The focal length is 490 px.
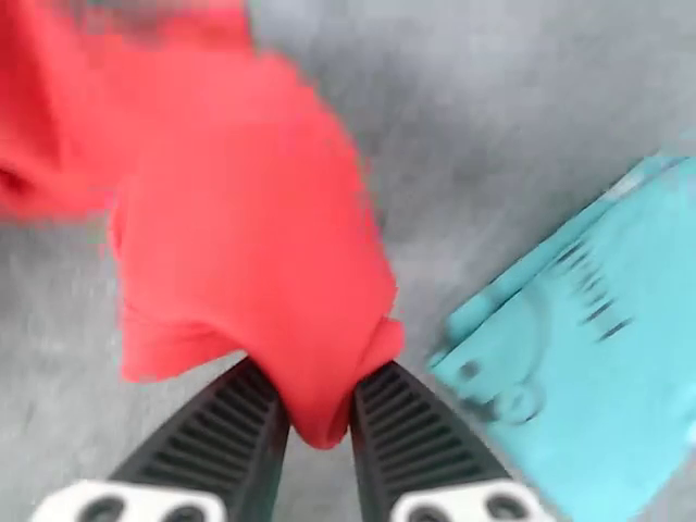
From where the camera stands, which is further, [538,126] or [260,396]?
[538,126]

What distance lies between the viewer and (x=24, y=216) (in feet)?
0.843

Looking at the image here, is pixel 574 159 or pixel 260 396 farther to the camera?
pixel 574 159

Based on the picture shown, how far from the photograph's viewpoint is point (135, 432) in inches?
10.86

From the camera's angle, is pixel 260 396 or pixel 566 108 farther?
pixel 566 108

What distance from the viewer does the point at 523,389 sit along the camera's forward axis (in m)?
0.268

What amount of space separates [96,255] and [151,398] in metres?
0.084

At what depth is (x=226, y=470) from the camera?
0.084 m

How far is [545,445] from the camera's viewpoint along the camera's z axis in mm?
274

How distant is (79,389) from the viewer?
0.270m

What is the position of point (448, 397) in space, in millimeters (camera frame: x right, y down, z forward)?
(61, 83, 291)

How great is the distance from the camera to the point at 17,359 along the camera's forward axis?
0.872ft

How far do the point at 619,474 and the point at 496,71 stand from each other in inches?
9.20

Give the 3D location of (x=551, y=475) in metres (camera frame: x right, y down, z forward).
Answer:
(0.117, 0.123, 0.278)

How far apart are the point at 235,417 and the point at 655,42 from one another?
1.002ft

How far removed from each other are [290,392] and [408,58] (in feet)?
0.702

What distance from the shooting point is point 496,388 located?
26.7 centimetres

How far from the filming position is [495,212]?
28.1 cm

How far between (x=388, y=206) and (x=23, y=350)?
213 mm

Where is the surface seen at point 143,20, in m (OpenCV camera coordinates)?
(-0.102, -0.120, 0.250)

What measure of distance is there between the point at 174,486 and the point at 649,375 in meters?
0.278
